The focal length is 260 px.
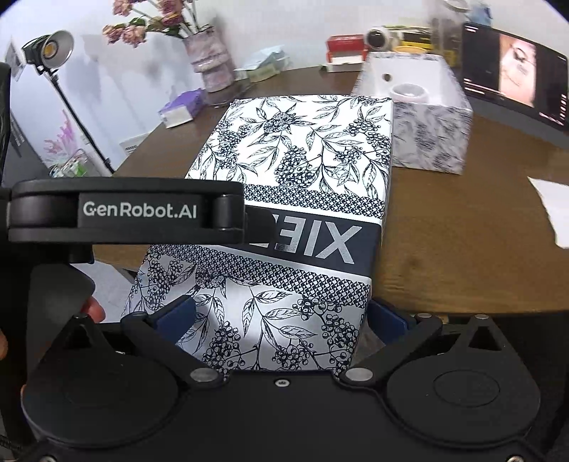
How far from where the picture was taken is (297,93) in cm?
59.2

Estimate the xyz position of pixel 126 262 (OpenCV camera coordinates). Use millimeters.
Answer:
(-244, 46, 365)

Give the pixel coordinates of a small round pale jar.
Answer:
(409, 93)

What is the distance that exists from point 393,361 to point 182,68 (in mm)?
1138

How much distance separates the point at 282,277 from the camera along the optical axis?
132mm

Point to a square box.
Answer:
(427,117)

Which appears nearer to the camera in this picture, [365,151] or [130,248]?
[365,151]

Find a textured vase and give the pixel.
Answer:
(209,59)

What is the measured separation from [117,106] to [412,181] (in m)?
1.425

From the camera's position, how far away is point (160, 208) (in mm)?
67

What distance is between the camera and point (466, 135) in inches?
9.69

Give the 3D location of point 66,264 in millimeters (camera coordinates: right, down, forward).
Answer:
(-97, 14, 90)

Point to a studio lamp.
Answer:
(53, 46)

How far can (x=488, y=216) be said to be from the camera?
245 millimetres

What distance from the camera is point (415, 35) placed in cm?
50.1

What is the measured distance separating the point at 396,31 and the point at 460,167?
1.855 feet

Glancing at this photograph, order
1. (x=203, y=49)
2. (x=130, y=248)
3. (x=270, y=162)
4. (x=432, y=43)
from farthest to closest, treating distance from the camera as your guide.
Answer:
(x=203, y=49) > (x=432, y=43) > (x=130, y=248) > (x=270, y=162)

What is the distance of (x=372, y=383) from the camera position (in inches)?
2.04

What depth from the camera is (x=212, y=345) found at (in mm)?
124

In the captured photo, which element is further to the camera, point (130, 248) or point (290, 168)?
point (130, 248)

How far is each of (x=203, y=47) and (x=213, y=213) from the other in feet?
2.855
